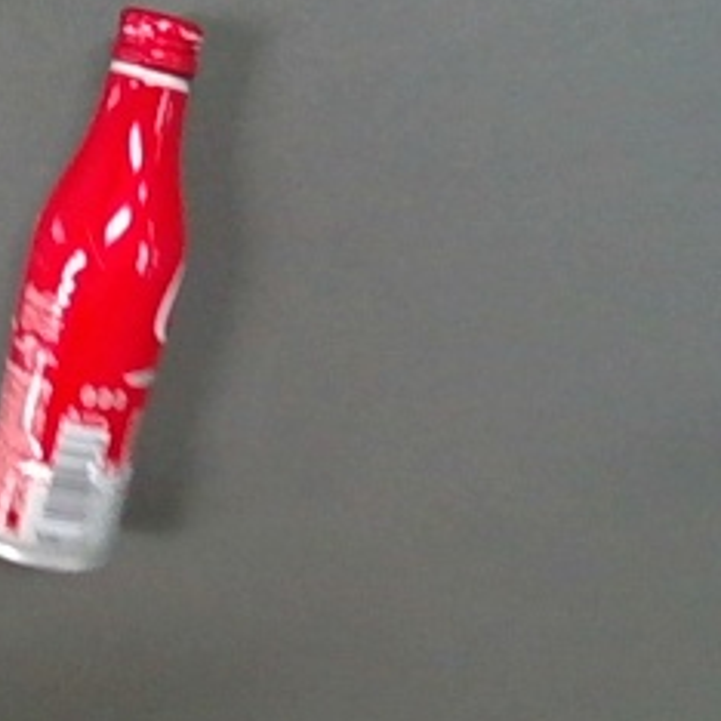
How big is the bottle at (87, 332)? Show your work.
Physical size: about 18.6 cm
Edge pixels: (29, 565), (167, 15)
Size in pixels = sqrt((167 - 29)^2 + (565 - 15)^2) = 567 px
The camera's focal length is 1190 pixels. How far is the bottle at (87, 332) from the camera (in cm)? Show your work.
Depth = focal length * physical size / size in pixels = 1190 * 18.6 / 567 = 39.0 cm
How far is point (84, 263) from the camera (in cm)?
38.3
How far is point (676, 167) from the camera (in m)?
0.411
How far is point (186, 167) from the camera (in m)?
0.420
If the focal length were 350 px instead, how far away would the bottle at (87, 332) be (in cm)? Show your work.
Depth = focal length * physical size / size in pixels = 350 * 18.6 / 567 = 11.5 cm
